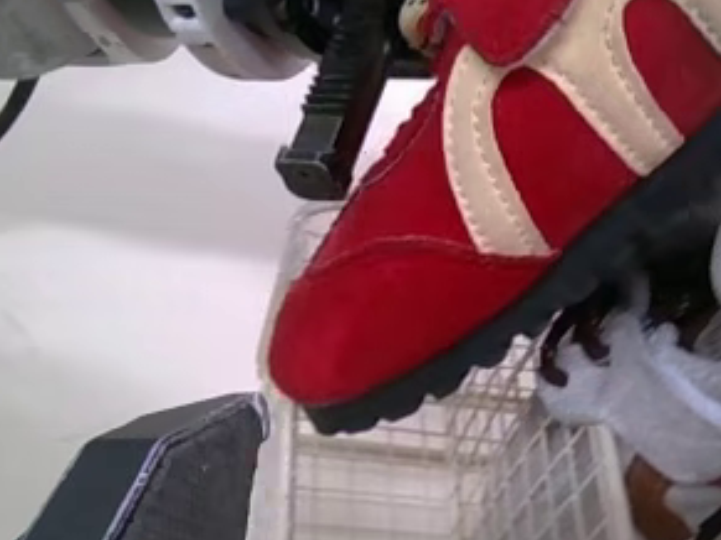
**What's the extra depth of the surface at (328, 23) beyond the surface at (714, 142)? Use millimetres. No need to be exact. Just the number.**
69

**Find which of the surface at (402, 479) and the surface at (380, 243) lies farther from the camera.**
surface at (402, 479)

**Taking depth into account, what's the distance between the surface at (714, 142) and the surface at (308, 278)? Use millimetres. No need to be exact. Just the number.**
84

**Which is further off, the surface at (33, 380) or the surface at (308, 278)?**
surface at (33, 380)

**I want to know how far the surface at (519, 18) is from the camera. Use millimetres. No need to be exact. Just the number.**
152

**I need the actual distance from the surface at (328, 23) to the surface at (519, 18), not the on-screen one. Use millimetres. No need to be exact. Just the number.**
70

